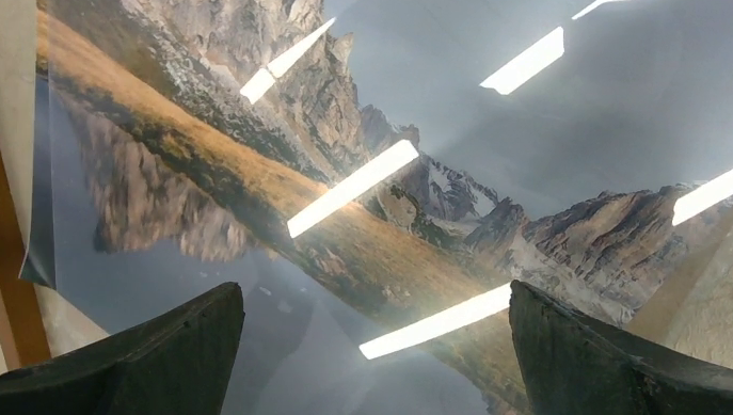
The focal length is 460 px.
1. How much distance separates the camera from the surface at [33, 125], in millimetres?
273 mm.
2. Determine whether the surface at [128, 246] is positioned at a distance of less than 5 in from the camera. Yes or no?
No.
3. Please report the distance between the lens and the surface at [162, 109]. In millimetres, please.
217 mm.
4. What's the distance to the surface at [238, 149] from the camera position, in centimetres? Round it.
21 cm.
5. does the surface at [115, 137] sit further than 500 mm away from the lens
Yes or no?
No.
